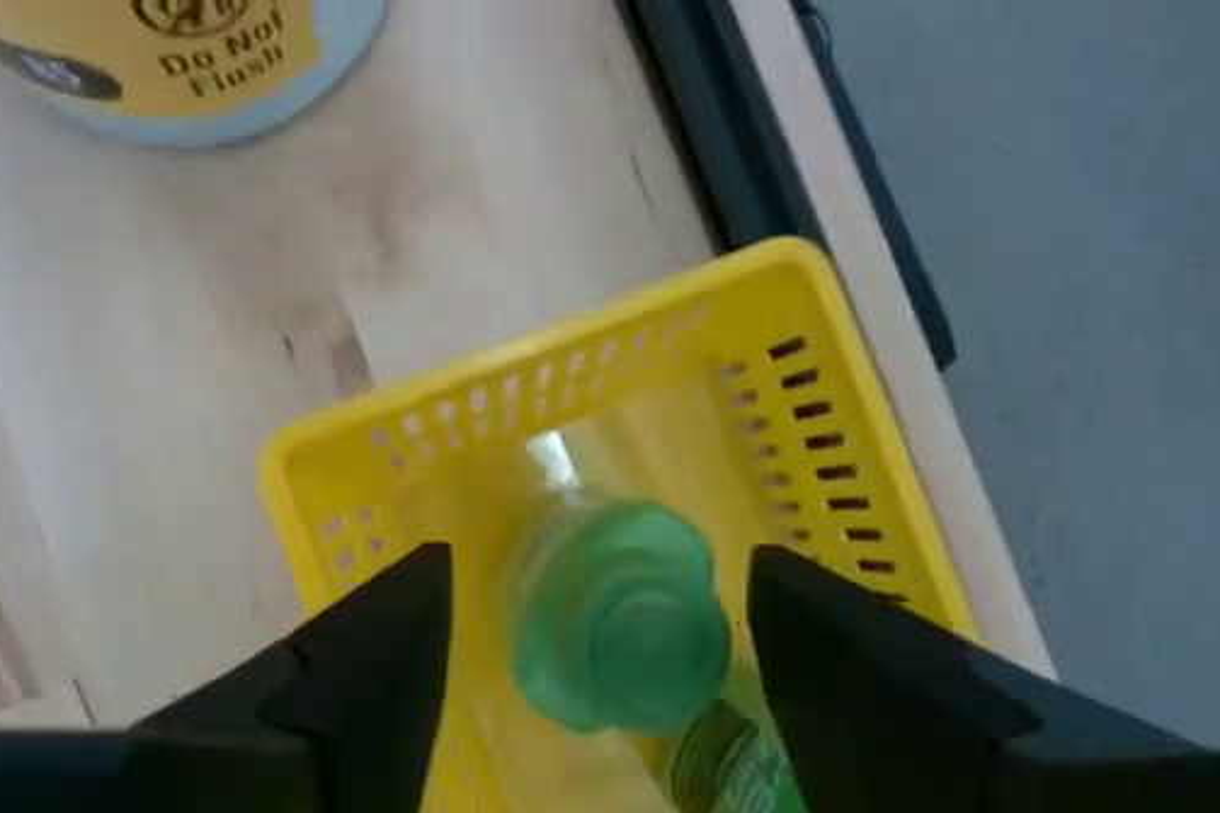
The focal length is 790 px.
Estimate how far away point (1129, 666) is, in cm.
109.8
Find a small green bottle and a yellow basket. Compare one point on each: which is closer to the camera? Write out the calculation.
Small green bottle: pixel (619, 632), depth ≈ 9.9 cm
Yellow basket: pixel (697, 399), depth ≈ 20.0 cm
Depths: 9.9 < 20.0
Answer: small green bottle
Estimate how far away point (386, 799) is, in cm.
7.6
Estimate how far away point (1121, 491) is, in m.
1.10
